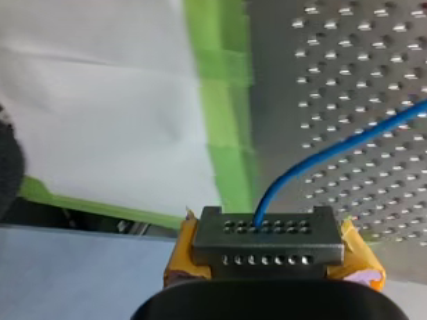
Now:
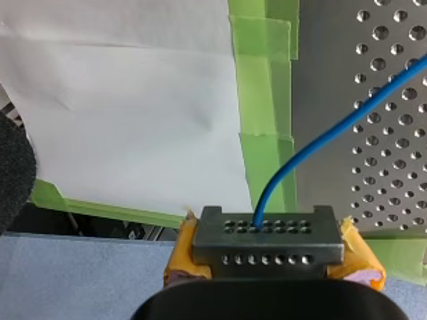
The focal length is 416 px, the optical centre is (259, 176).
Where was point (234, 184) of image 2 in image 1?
[204, 188]
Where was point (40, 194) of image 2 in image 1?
[31, 190]
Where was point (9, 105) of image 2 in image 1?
out of view
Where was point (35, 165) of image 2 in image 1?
[23, 163]
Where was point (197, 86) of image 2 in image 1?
[166, 102]
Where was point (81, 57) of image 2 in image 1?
[62, 71]
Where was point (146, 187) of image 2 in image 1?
[125, 187]
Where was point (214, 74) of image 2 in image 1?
[180, 92]
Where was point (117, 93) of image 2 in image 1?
[95, 104]
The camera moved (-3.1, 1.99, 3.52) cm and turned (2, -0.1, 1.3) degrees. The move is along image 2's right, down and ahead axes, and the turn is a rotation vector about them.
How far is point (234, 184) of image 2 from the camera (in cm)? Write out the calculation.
Same point in image 1: (204, 188)
Lens distortion: small
Without the rotation = (204, 188) rotated by (-2, 0.1, -1.3) degrees = (205, 204)
Shift in x = 205 - 234 = -29 px
Pixels from centre = 205 - 259 = -54 px
Depth = (focal length · move right - pixels from centre · move ahead) / shift = (416 · (-3.1) - (-54) · 3.52) / (-29) = (-1289.6 - (-190.08)) / (-29) = -1099.52 / (-29) = 37.9 cm
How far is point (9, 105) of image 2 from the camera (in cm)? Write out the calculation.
Same point in image 1: out of view, so can't triangulate
Depth by eye ≈ 43.6 cm
